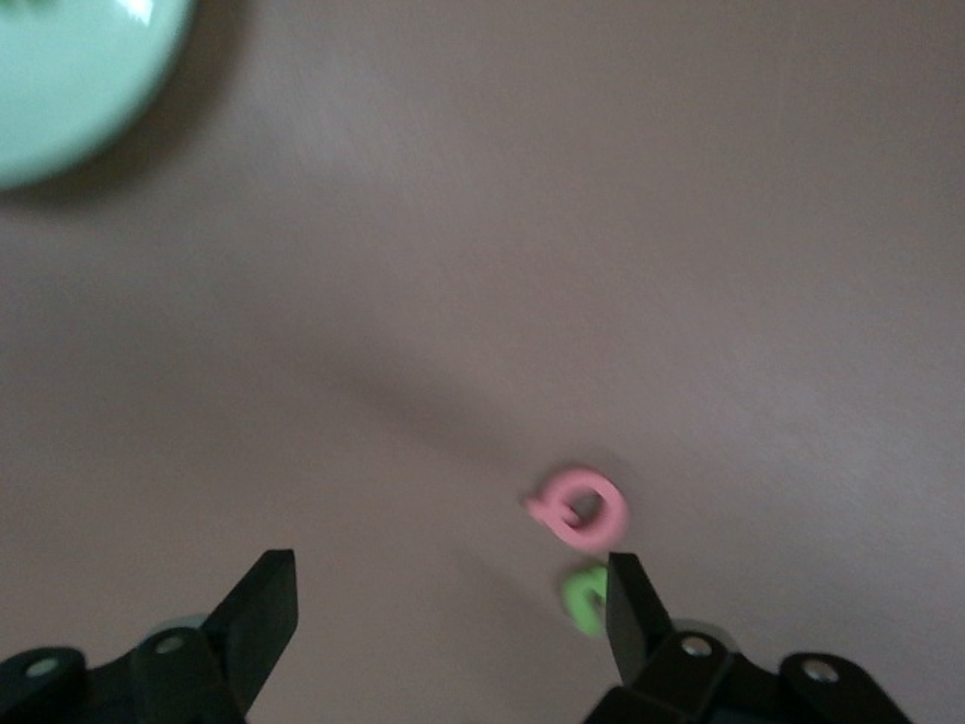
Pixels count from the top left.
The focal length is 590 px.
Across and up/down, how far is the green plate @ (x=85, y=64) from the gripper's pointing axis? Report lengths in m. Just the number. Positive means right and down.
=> [-0.155, -0.180]
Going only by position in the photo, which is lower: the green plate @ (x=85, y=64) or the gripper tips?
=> the gripper tips
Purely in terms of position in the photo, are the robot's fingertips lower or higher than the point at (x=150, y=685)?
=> higher
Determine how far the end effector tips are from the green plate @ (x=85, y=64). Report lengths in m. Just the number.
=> 0.254
